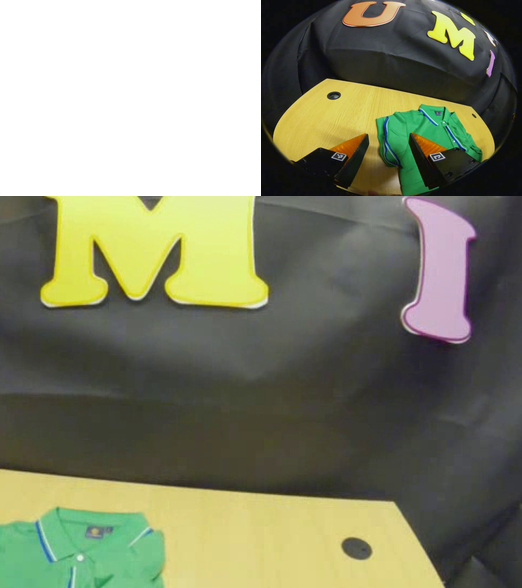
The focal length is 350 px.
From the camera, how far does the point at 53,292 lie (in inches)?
18.55

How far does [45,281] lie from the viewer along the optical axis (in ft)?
1.52

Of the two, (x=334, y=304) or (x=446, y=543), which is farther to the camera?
(x=446, y=543)

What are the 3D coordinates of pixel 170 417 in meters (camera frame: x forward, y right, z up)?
(0.553, -0.148, -0.047)

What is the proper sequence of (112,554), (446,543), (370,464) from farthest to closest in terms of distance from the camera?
1. (446,543)
2. (370,464)
3. (112,554)

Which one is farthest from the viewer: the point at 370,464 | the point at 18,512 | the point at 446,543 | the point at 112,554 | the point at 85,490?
the point at 446,543

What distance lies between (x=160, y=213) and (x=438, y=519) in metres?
0.85

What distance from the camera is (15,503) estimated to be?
445mm

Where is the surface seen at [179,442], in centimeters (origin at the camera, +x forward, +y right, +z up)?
(57.0, -13.8, -9.5)

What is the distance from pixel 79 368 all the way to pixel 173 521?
32.5 cm

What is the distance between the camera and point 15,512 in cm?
42.4

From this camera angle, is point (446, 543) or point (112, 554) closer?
point (112, 554)

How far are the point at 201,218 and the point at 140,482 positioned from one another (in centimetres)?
53.8

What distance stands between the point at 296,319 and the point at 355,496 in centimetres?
39.5

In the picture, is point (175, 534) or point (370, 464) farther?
point (370, 464)

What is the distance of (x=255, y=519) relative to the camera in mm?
532

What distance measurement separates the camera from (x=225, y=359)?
0.53m

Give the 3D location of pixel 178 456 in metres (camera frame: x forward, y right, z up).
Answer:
(0.579, -0.143, -0.128)

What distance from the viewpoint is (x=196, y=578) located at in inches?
14.89

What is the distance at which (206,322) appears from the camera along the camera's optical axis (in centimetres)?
51.5

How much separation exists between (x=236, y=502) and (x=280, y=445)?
0.449ft

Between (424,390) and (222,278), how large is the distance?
0.39m

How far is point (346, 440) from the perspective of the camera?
59.9cm
